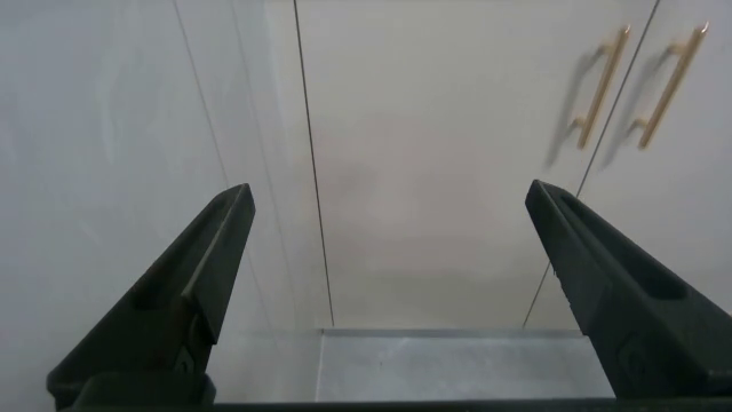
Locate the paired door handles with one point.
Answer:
[601, 86]

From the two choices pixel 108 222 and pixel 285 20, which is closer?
pixel 108 222

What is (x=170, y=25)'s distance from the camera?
20.7 cm

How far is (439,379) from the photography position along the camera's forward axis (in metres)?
0.79

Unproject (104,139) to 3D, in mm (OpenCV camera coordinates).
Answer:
(-114, -31, 162)

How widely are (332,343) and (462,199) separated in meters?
0.49

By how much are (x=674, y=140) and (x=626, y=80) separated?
132 mm

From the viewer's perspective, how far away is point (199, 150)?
0.24 metres

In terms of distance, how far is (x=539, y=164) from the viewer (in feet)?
1.72

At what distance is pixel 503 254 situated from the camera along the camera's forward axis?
2.097 ft

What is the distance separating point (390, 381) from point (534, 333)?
0.36 metres

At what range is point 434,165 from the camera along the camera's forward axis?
0.52m

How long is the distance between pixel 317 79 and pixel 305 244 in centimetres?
28.1

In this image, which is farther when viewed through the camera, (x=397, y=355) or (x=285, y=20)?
(x=397, y=355)

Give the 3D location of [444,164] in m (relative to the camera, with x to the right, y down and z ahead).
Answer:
(0.110, -0.063, 0.516)

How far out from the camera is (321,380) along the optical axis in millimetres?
791

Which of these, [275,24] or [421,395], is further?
[421,395]

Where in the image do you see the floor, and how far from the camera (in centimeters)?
(434, 366), 81.1 centimeters

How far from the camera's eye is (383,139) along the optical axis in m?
0.48
